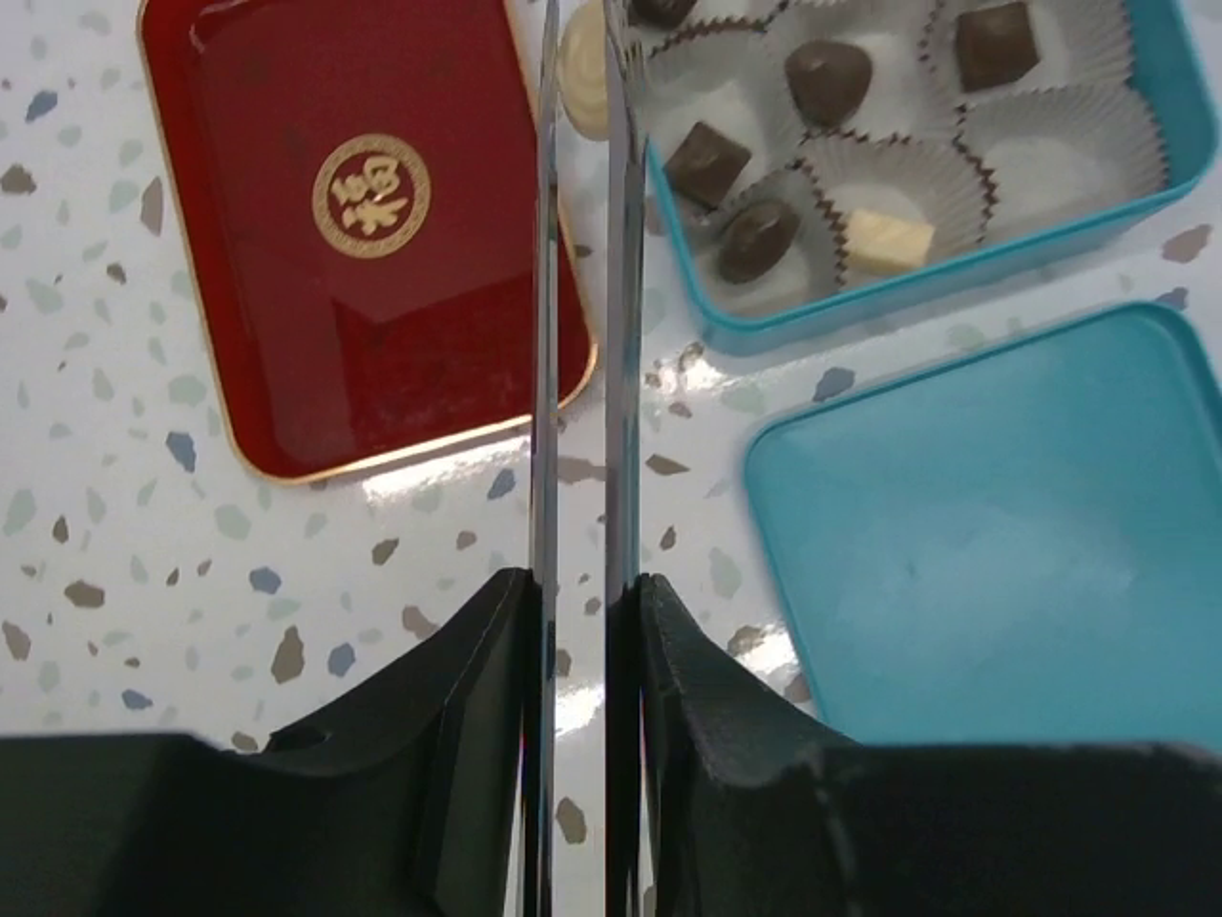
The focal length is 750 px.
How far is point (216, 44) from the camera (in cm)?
34.7
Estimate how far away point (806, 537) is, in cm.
31.1
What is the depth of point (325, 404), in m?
0.34
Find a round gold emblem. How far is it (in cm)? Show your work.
Position in the image: (371, 186)
Edge pixels: (372, 134), (372, 256)
Apparent size = 256 - 134 = 122 px
True size ≈ 5.6 cm
Distance from the camera = focal length * true size / apparent size = 750 * 5.6 / 122 = 34.4 cm
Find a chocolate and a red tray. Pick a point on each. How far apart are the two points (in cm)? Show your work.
Chocolate: at (995, 39), depth ≈ 29.0 cm
Red tray: at (350, 138), depth ≈ 33.7 cm
Difference in the image plane ≈ 27.2 cm
Depth difference = 33.7 - 29.0 = 4.7 cm
Distance = sqrt(difference in the image plane^2 + depth difference^2) = sqrt(27.2^2 + 4.7^2) = 27.6 cm
